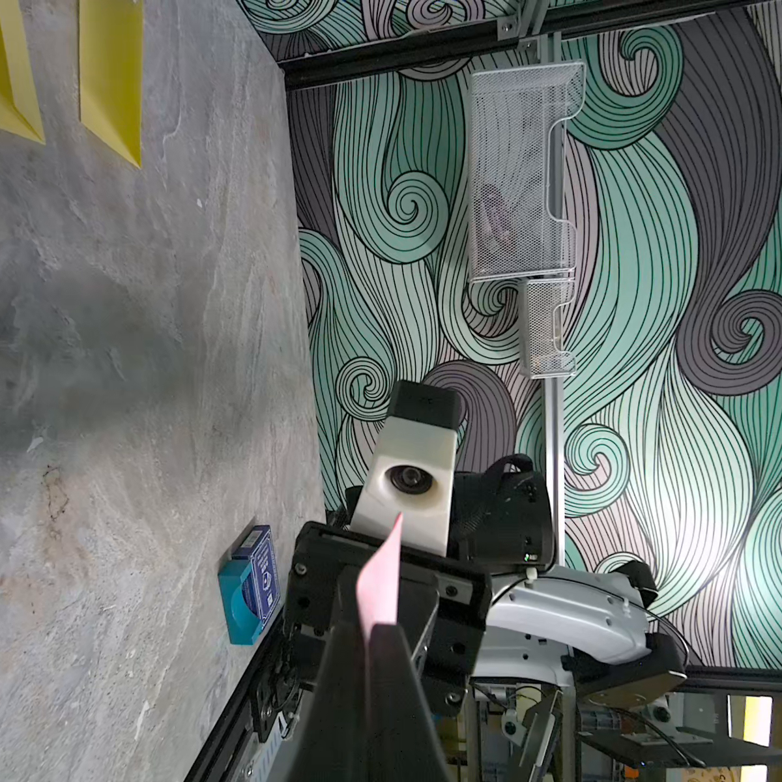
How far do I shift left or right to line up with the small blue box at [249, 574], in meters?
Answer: 0.120 meters to the left.
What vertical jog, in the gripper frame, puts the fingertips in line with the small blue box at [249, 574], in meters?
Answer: Go 0.270 meters down.
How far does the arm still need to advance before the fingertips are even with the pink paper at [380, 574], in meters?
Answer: 0.014 meters in the pointing direction.
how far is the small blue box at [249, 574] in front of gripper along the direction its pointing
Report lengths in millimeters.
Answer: Looks like 267 millimeters.
